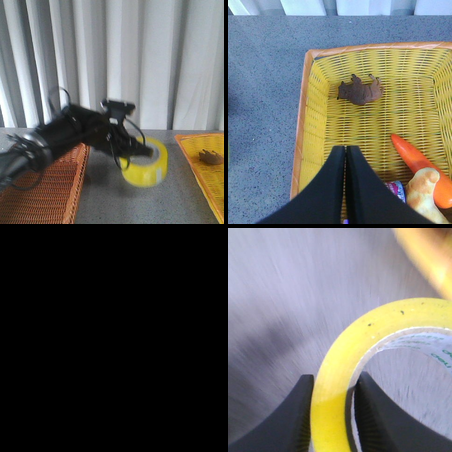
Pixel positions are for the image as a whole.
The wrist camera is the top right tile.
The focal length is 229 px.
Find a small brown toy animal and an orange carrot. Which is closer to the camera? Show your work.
Small brown toy animal: at (360, 91), depth ≈ 43.5 cm
Orange carrot: at (444, 191), depth ≈ 34.0 cm
Compare the depths: 34.0 < 43.5
Answer: orange carrot
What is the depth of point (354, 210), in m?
0.065
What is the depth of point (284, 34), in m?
0.545
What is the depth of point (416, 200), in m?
0.327
